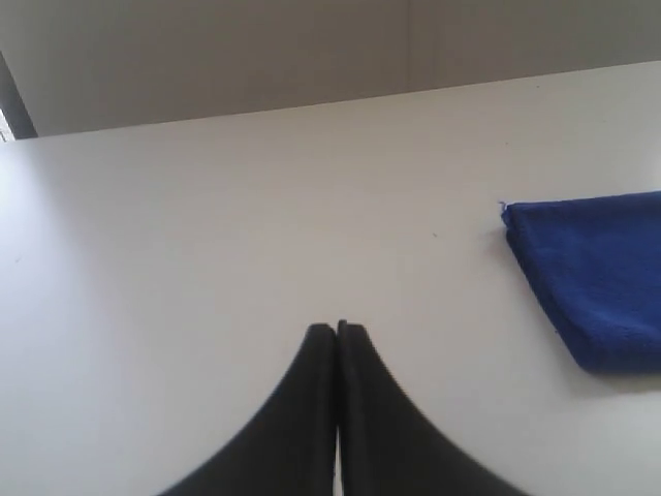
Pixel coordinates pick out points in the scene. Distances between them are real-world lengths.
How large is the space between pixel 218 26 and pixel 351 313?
50.5 centimetres

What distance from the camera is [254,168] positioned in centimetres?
54.9

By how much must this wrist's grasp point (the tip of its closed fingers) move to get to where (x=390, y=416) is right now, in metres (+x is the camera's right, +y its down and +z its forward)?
(0.008, -0.003, -0.042)

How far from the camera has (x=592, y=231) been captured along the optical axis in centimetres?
37.7

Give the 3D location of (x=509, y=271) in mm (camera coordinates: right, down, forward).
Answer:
(129, 33, 365)

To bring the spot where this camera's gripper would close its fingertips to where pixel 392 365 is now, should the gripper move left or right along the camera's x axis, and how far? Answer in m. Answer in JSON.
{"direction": "right", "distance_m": 0.036}

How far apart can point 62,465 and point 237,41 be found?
57.7 cm

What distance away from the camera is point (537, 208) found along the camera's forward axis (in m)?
0.387

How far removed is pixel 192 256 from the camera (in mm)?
414

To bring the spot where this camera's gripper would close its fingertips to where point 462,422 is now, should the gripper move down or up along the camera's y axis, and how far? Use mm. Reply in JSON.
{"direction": "down", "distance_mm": 70}

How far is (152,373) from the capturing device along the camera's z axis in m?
0.310

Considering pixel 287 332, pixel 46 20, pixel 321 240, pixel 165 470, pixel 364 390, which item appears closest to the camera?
pixel 364 390

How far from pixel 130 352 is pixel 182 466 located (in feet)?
0.316

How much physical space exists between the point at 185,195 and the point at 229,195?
0.046m

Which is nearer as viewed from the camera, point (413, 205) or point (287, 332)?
point (287, 332)

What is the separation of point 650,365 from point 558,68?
0.605m

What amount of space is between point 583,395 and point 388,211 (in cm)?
22.0

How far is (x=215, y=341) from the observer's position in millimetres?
328

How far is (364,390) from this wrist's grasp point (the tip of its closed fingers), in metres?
0.034

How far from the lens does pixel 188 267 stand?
403 millimetres

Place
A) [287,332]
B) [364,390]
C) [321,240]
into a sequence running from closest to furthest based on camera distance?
1. [364,390]
2. [287,332]
3. [321,240]

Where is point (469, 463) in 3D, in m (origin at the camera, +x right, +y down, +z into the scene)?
(0.018, 0.031, 0.067)

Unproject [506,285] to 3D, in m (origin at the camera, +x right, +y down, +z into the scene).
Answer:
(0.123, 0.042, 0.352)

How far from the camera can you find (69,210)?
50.1cm

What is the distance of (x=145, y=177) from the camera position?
55.4cm

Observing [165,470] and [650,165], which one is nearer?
[165,470]

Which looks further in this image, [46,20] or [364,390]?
[46,20]
